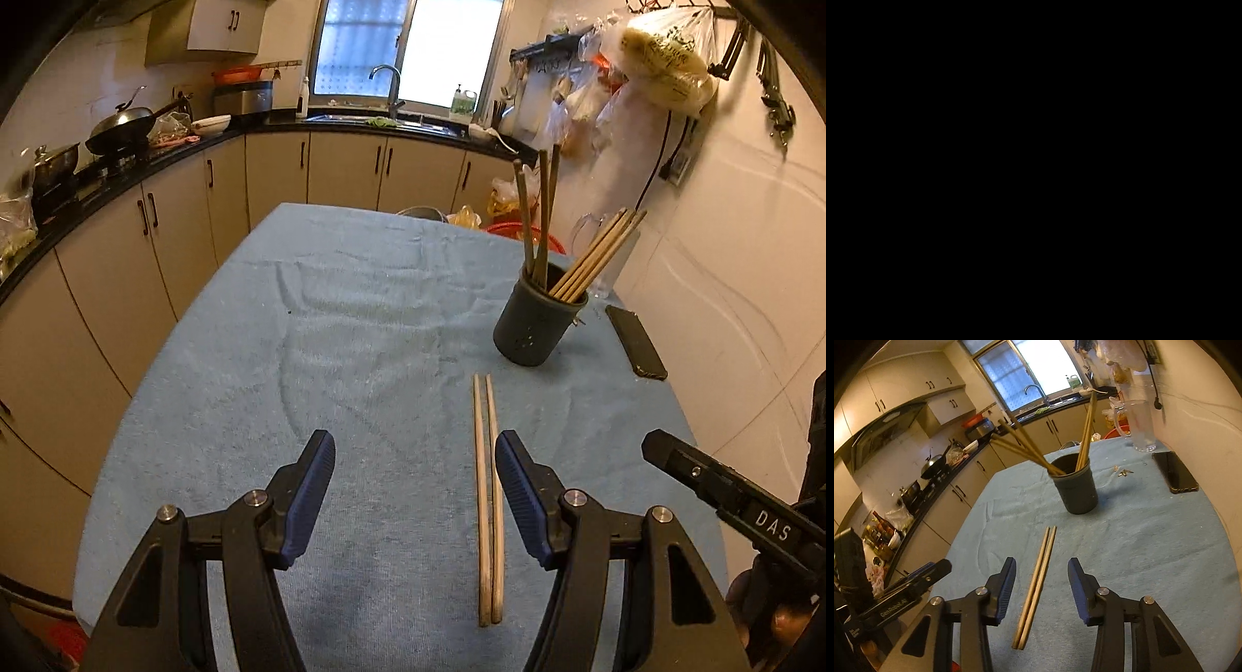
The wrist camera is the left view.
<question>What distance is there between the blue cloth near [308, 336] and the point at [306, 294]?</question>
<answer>about 7.4 centimeters</answer>
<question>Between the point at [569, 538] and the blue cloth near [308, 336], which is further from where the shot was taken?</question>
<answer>the blue cloth near [308, 336]</answer>
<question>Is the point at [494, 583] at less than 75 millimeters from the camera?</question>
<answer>no</answer>
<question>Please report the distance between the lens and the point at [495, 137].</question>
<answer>about 123.7 centimeters</answer>
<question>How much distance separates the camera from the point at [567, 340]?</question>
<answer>about 40.2 centimeters</answer>
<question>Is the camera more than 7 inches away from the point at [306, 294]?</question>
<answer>yes</answer>
